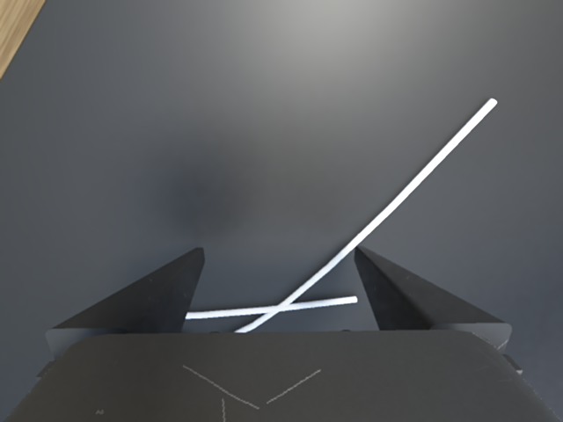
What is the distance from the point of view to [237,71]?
0.126 meters

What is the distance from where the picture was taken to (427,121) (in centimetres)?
14.0

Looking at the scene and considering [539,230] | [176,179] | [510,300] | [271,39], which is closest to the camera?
[271,39]

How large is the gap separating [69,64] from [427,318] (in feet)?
0.564

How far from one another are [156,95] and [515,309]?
0.271m

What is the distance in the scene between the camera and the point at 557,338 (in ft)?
0.710

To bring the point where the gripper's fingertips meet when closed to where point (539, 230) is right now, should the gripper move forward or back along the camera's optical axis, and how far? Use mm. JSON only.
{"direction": "forward", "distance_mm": 20}

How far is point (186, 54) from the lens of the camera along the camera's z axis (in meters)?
0.122

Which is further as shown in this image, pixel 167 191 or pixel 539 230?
pixel 539 230

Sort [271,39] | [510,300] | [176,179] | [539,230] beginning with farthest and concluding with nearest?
1. [510,300]
2. [539,230]
3. [176,179]
4. [271,39]

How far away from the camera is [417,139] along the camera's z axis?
14.4cm

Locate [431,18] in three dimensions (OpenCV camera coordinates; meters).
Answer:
(0.067, -0.086, 0.122)

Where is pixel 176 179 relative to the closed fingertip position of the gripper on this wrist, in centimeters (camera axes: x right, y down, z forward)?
(-5.5, -4.0, -0.7)

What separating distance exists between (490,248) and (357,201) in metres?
0.097

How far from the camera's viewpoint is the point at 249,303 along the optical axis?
0.600 ft

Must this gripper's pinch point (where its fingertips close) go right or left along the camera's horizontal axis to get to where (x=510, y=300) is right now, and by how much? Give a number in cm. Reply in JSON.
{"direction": "right", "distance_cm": 16.5}

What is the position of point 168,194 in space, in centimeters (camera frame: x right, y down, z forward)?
(-6.1, -0.9, 14.8)

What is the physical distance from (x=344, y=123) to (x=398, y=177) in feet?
0.145

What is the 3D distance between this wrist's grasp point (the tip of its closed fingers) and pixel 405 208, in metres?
0.078

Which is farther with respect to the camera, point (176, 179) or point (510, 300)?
point (510, 300)

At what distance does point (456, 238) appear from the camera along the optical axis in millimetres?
171

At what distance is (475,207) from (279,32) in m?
0.146

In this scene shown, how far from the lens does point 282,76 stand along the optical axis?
5.03 inches

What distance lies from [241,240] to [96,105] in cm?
9.8

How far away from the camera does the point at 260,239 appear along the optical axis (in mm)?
163

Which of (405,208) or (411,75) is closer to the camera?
(411,75)

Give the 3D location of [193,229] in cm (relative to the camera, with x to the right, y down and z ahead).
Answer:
(-5.1, 1.1, 15.8)
